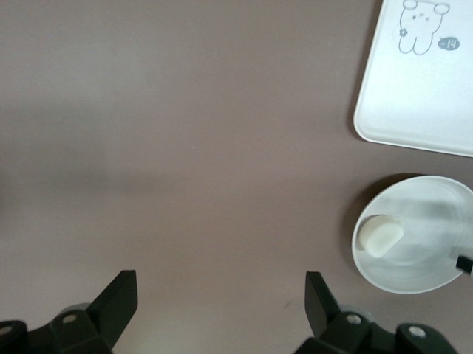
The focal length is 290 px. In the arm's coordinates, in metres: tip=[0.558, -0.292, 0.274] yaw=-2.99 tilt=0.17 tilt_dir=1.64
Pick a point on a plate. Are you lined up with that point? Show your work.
Plate: at (432, 206)
Spot straight below the gripper: (234, 174)
Error right in the picture ≈ 0.304 m
Error up in the picture ≈ -0.054 m
Picture right, in the arm's axes = (cos(yaw), sin(yaw)) = (cos(-2.99), sin(-2.99)) = (-0.989, -0.151)
Picture up, in the arm's axes = (-sin(yaw), cos(yaw)) = (0.151, -0.989)
Move = error right × picture right + error up × picture up = 0.304 × (-0.989, -0.151) + (-0.054) × (0.151, -0.989) = (-0.309, 0.008) m
Goal = tip + move = (0.558, -0.292) + (-0.309, 0.008) = (0.249, -0.284) m
Length of the move = √((-0.309)² + 0.008²) = 0.309 m
Lined up (within 0.02 m)? 0.309 ≥ 0.02, so no
